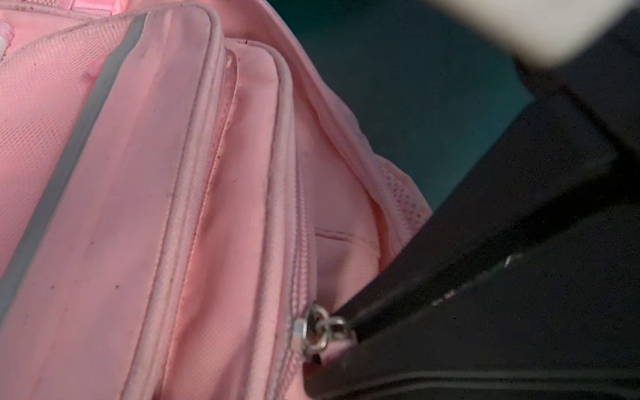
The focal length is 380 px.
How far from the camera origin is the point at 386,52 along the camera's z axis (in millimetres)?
302

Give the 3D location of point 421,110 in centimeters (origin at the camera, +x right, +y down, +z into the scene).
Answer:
(6.8, -6.1, 29.5)

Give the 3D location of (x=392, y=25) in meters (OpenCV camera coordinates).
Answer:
(0.052, -0.127, 0.310)

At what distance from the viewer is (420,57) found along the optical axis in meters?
0.31

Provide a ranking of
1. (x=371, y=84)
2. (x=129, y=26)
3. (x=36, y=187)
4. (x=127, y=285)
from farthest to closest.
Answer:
1. (x=371, y=84)
2. (x=129, y=26)
3. (x=36, y=187)
4. (x=127, y=285)

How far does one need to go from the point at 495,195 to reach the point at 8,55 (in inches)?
7.33

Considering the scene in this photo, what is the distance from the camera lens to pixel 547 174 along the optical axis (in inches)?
3.12

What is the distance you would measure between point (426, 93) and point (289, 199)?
21.1 cm

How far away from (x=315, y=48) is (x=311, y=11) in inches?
1.26

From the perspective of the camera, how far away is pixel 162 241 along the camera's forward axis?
104mm

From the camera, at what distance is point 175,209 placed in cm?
10.8

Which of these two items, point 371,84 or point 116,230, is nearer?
point 116,230

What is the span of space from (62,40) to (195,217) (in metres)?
0.11

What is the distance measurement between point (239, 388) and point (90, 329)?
0.141 ft

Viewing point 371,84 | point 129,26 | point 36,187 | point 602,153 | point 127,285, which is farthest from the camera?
point 371,84

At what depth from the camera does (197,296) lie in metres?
0.10

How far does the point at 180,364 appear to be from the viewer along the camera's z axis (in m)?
0.10

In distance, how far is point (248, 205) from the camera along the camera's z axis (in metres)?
0.12

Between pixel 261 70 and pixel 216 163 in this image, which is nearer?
pixel 216 163

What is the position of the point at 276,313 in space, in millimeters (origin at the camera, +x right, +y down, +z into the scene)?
(-12, 28, 102)

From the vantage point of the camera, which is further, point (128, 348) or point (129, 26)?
point (129, 26)

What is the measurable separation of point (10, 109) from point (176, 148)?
8.1 centimetres

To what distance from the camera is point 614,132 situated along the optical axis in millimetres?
73
